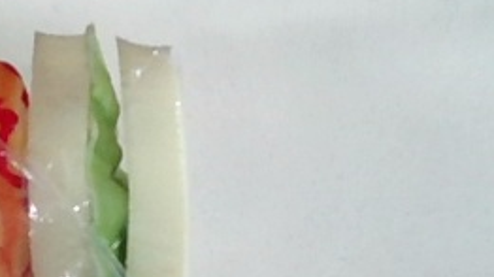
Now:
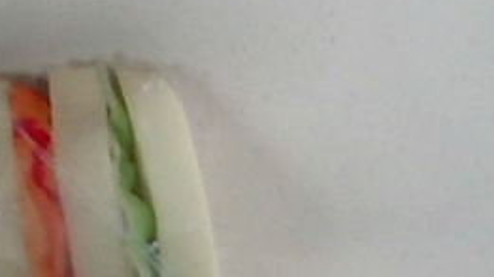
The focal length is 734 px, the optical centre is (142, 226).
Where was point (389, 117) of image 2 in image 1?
[266, 136]
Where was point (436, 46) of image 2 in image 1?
[296, 94]
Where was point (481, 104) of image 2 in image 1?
[322, 132]
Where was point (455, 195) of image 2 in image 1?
[304, 188]
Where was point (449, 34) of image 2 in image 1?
[304, 88]
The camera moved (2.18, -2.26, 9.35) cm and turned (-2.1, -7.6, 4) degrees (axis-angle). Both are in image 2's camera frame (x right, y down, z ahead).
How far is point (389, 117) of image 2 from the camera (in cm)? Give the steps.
Same point in image 1: (266, 136)
Lens distortion: small
Without the rotation = (266, 136) rotated by (2.1, 7.6, -4) degrees = (362, 93)
Parallax in x = 362 - 389 = -27 px
Pixels from centre = 362 - 142 = 220 px
Depth = (focal length × move right - pixels from centre × move ahead) / parallax = (734 × 2.18 - 220 × 9.35) / (-27) = (1600.12 - 2057) / (-27) = -456.88 / (-27) = 16.9 cm
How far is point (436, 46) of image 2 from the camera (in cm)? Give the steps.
Same point in image 1: (296, 94)
Lens distortion: small
Without the rotation = (296, 94) rotated by (2.1, 7.6, -4) degrees = (392, 46)
Parallax in x = 392 - 436 = -44 px
Pixels from centre = 392 - 142 = 250 px
Depth = (focal length × move right - pixels from centre × move ahead) / parallax = (734 × 2.18 - 250 × 9.35) / (-44) = (1600.12 - 2337.5) / (-44) = -737.38 / (-44) = 16.8 cm
